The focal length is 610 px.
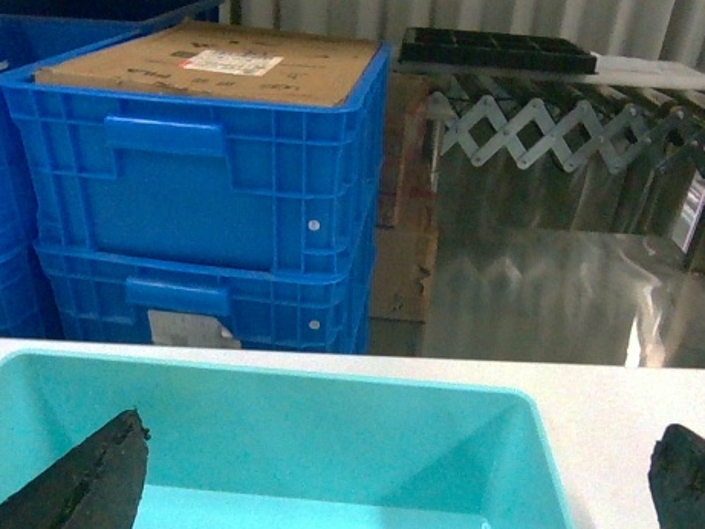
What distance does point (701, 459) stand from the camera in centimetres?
8.8

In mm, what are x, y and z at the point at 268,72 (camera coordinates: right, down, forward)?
(-91, -205, 664)

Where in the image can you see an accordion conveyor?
[578, 123]

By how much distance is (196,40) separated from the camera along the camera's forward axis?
78.0cm

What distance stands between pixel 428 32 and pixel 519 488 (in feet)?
5.134

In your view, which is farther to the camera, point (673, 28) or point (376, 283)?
point (673, 28)

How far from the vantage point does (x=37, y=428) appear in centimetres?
36.9

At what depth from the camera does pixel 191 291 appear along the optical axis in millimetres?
577

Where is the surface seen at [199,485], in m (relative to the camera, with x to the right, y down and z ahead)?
(-0.100, 0.144, 0.389)

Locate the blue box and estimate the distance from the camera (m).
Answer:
(305, 428), 0.364 m

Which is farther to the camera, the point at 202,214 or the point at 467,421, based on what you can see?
the point at 202,214

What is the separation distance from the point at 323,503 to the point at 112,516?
0.323 meters

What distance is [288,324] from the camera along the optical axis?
59.5 cm

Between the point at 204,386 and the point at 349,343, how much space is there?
0.357m

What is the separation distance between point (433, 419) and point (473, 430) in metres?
0.024

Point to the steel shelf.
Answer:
(563, 285)

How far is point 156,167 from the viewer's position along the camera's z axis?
0.540 m

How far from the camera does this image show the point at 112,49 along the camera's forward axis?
0.675m

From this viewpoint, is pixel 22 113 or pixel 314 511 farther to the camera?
pixel 22 113

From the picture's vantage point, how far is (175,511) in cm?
37.5
